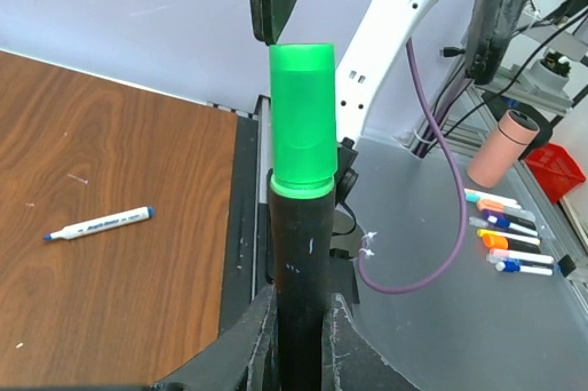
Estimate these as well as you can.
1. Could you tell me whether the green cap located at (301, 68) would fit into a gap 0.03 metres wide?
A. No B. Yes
B
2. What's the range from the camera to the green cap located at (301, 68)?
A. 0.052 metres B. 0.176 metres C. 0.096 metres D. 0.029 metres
C
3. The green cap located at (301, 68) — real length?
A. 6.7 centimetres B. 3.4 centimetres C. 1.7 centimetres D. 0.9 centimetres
B
